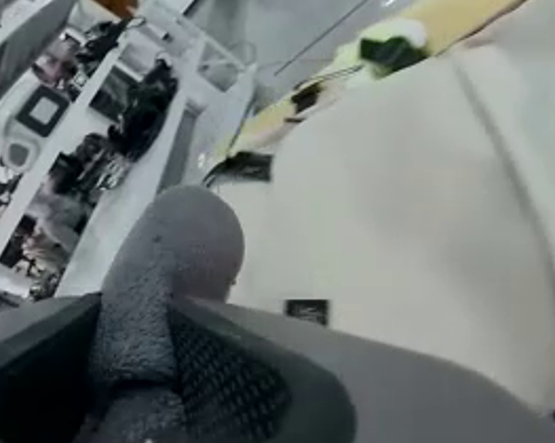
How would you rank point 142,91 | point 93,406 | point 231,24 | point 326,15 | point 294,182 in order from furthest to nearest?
1. point 231,24
2. point 326,15
3. point 142,91
4. point 294,182
5. point 93,406

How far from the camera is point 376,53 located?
319mm

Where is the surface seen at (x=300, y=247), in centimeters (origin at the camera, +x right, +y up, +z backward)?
(1.6, -1.8, -23.8)

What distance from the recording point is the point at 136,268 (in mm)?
108

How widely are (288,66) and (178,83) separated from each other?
0.91 metres

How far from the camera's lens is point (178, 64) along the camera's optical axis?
5.916 ft

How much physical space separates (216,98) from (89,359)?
244.3 cm

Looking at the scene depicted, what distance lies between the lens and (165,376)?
0.325 feet

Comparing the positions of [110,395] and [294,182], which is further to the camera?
[294,182]

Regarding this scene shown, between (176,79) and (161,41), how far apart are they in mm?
828

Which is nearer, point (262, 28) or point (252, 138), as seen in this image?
point (252, 138)

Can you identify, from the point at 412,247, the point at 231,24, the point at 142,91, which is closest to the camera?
the point at 412,247

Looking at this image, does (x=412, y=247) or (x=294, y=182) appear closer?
(x=412, y=247)

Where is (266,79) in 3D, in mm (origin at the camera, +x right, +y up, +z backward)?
(-27, 1014, -2242)

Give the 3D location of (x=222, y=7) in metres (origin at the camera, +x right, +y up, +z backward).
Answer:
(-0.575, 3.036, -3.971)

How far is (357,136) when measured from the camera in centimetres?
25.4

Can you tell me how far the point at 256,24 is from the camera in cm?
286.7

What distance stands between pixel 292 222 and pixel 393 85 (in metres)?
0.13

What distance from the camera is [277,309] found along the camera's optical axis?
0.723 ft

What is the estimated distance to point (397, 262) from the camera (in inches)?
7.93

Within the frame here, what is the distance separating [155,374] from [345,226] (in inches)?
6.26

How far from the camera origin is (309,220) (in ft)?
0.81

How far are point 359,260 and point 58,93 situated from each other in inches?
50.38
